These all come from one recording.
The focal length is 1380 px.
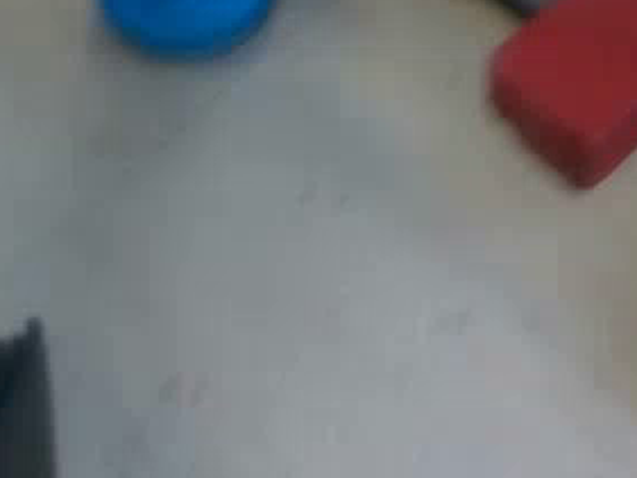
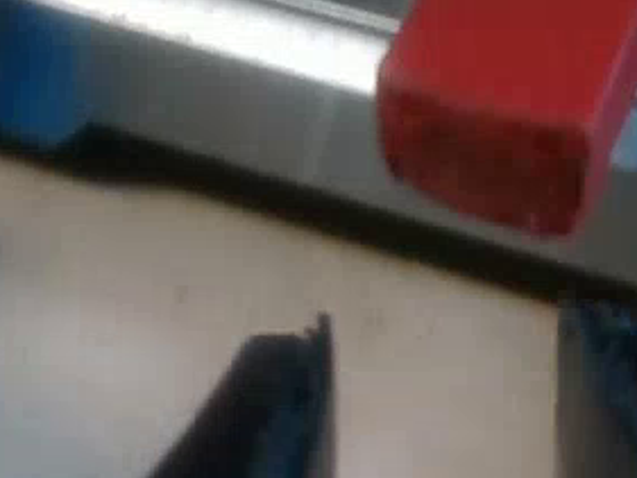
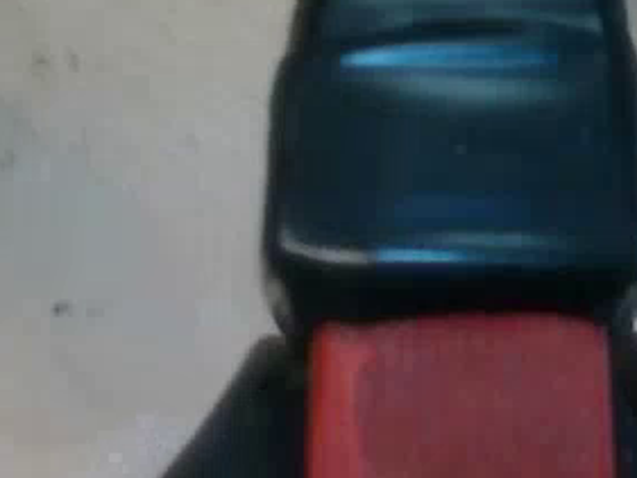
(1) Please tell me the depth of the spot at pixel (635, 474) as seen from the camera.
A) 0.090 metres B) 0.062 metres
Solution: A)
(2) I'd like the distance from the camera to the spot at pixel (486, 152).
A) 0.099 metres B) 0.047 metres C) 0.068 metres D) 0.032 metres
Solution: A)
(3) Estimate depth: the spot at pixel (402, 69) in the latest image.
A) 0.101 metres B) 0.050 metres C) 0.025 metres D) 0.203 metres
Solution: A)
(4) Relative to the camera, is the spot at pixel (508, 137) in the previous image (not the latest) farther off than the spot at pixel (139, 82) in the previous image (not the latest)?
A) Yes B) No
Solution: B)
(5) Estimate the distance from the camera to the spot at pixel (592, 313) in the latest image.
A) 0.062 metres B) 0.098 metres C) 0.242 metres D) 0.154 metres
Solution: B)
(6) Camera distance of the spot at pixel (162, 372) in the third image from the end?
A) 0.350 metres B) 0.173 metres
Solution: A)
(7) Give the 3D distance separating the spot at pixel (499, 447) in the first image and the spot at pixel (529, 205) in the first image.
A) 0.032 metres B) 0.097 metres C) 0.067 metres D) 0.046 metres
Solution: C)
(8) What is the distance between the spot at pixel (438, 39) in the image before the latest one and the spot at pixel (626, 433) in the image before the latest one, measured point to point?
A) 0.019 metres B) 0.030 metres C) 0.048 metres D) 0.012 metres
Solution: C)
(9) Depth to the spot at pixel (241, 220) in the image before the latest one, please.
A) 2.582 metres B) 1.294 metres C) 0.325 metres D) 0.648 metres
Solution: C)
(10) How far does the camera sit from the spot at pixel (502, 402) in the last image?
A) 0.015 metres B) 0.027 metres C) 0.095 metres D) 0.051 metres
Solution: C)
